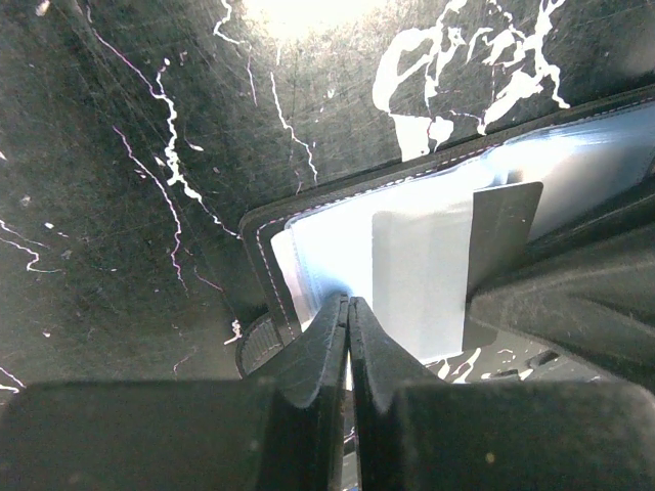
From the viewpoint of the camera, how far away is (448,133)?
124mm

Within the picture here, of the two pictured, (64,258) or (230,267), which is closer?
(64,258)

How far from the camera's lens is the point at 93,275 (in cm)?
11.5

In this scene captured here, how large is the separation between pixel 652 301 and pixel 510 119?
0.226ft

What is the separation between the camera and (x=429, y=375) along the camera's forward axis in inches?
3.27

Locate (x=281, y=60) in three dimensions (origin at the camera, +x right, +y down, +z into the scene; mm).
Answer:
(-10, -39, 95)

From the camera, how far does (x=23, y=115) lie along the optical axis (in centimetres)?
8.6

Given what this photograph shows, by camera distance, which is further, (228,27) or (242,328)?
(242,328)

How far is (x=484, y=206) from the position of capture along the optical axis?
0.138m

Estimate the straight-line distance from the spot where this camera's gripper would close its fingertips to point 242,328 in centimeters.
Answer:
3.6

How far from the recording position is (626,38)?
122 millimetres

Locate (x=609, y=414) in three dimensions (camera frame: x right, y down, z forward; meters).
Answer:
(0.020, 0.012, 0.031)

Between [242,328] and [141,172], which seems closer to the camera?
[141,172]

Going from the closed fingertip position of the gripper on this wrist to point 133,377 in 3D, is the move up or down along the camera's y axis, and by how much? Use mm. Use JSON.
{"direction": "down", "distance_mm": 24}

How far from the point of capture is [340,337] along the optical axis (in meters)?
0.105

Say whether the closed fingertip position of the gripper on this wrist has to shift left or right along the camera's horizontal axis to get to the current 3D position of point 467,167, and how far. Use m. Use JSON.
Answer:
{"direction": "right", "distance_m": 0.035}

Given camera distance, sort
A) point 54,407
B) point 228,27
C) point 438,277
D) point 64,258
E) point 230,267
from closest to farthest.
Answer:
point 54,407
point 228,27
point 64,258
point 230,267
point 438,277

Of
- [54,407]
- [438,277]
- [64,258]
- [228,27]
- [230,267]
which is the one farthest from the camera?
[438,277]

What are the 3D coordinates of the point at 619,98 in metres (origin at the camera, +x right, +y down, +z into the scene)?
(0.093, -0.047, 0.135)

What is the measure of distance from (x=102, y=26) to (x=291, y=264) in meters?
0.074

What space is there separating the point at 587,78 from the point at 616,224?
0.045 m

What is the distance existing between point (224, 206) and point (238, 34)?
0.042 metres

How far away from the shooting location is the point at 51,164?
94mm

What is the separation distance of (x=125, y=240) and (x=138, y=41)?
4.8 cm

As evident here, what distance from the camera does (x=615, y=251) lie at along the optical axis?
12.3 centimetres

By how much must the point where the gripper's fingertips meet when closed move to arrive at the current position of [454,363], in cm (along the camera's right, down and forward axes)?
(6.1, 4.3, 7.9)

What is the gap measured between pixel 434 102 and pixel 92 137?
0.265 ft
